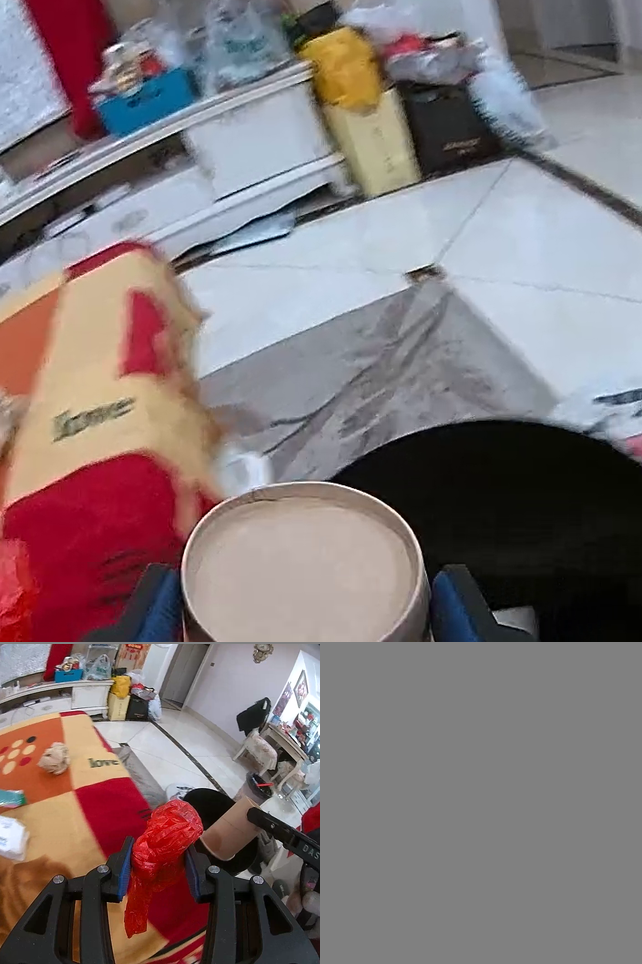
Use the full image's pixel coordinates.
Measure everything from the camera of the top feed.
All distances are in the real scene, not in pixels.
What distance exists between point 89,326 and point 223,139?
1.371 meters

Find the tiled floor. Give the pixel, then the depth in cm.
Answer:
(611, 246), 122.6 cm

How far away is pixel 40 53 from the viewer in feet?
5.558

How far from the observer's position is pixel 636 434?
57.9 centimetres

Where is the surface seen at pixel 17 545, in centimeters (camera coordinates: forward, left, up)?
(15.6, 10.1, -7.1)

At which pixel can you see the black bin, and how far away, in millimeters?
[638, 564], 221 millimeters

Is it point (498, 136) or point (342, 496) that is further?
point (498, 136)

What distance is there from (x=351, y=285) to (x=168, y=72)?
0.891 meters

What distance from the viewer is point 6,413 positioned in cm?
34.2

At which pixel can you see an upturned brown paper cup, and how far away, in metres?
(306, 637), 0.096 metres

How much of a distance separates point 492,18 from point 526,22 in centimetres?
159.6

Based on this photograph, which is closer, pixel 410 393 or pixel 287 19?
pixel 410 393

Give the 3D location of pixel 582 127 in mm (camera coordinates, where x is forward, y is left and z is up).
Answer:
(1941, -1001, 794)

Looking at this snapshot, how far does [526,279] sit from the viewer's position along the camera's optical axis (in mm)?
1201

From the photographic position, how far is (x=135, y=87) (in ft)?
5.095

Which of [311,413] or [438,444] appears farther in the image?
[311,413]

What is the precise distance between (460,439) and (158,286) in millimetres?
361

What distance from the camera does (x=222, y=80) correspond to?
1626mm

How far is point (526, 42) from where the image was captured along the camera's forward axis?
3317 millimetres

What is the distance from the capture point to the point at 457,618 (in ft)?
0.303
